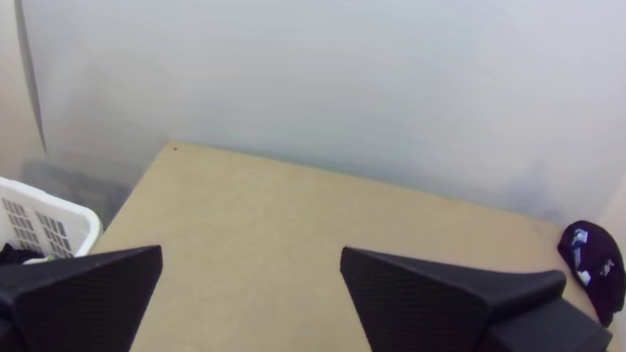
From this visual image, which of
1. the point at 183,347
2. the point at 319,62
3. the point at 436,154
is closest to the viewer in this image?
the point at 183,347

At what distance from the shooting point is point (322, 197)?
52.7 cm

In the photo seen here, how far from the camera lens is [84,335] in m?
0.05

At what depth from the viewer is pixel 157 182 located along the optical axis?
0.46 meters

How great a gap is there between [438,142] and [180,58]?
1.690 ft

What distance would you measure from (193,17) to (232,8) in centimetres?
6.6

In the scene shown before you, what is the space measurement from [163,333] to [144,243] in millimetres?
139

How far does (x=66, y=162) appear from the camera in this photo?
58.2 centimetres

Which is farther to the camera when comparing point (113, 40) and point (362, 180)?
point (362, 180)

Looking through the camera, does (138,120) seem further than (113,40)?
Yes

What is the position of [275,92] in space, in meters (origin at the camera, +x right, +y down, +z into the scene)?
(-0.062, -0.145, 0.510)

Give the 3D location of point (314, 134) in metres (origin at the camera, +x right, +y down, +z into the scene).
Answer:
(0.004, -0.077, 0.564)

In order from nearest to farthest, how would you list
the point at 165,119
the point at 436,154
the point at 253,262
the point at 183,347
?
the point at 183,347 → the point at 253,262 → the point at 165,119 → the point at 436,154

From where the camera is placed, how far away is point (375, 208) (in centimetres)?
53.9

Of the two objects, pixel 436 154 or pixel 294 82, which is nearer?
pixel 294 82

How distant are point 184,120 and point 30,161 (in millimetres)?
557

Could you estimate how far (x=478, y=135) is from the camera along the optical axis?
22.52 inches

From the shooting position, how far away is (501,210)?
2.114 ft

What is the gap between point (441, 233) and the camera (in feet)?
1.73

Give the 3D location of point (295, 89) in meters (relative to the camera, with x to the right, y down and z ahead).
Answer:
(-0.027, -0.149, 0.507)

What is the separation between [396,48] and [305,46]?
15.4cm

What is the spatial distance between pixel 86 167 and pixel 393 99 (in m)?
0.71

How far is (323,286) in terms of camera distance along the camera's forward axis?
389mm
